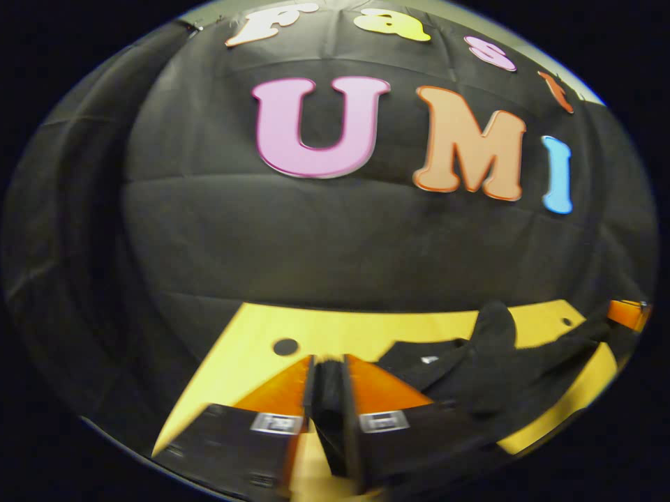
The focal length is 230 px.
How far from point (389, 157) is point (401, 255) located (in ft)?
0.817

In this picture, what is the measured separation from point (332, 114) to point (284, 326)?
51.3 centimetres

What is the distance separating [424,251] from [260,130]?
0.483 metres

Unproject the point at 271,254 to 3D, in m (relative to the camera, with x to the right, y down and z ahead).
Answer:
(-0.142, 0.010, 0.477)

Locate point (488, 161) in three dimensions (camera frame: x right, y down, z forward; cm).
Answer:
(36.9, -24.3, 39.1)

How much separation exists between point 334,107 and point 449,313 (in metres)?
0.612

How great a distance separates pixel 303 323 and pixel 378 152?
43.5 cm

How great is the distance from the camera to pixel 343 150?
0.409m

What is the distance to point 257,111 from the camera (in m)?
0.374

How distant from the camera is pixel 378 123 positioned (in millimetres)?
382

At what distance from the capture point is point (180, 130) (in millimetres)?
374

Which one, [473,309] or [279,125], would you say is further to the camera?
[473,309]

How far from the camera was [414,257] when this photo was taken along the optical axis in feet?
1.624

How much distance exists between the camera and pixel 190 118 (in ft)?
1.205

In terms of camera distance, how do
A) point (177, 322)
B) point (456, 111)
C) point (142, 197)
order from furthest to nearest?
point (177, 322) → point (142, 197) → point (456, 111)

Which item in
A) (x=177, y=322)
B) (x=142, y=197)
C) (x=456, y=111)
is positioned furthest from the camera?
(x=177, y=322)

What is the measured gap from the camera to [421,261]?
0.499m

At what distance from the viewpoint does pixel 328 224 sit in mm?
464

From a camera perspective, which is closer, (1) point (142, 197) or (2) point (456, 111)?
(2) point (456, 111)

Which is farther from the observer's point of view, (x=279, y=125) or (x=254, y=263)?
(x=254, y=263)

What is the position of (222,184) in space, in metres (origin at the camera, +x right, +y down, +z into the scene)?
(-0.250, -0.170, 0.426)

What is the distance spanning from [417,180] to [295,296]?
16.09 inches

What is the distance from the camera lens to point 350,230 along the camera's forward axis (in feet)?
1.540
